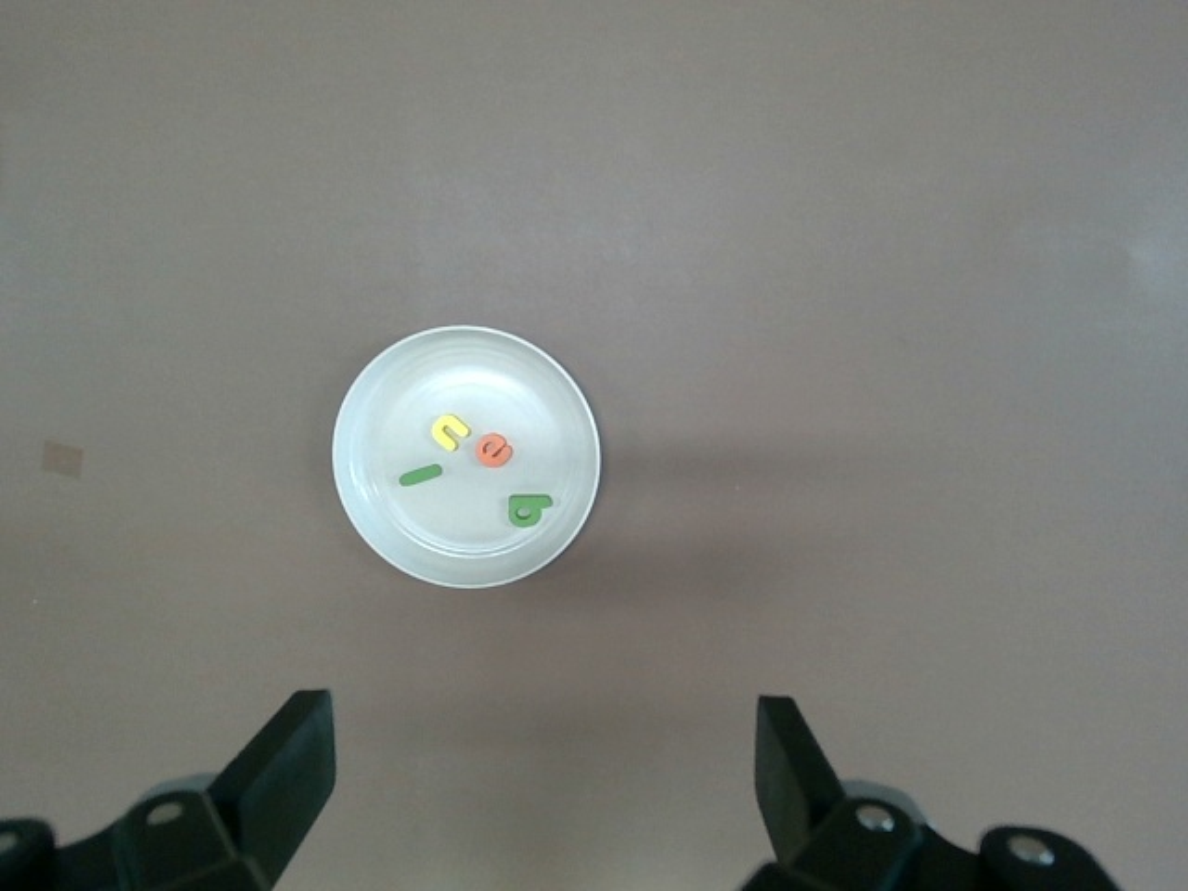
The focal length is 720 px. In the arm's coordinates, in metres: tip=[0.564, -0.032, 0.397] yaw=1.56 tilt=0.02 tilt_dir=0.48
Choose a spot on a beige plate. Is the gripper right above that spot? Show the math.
Beige plate: at (381, 505)
Going straight down, the gripper lands at: (575, 460)
Gap right in the picture ≈ -0.151 m
Gap up in the picture ≈ -0.035 m
Picture right, in the arm's axes = (cos(yaw), sin(yaw)) = (cos(1.56), sin(1.56)) = (0.011, 1.000)
Picture up, in the arm's axes = (-sin(yaw), cos(yaw)) = (-1.000, 0.011)
Move = gap right · picture right + gap up · picture up = -0.151 · (0.011, 1.000) + (-0.035) · (-1.000, 0.011) = (0.033, -0.151) m
Goal = tip + move = (0.564, -0.032) + (0.033, -0.151) = (0.597, -0.183) m
Length of the move = √(0.033² + (-0.151)²) = 0.155 m
Lined up (within 0.02 m)? 0.155 ≥ 0.02, so no
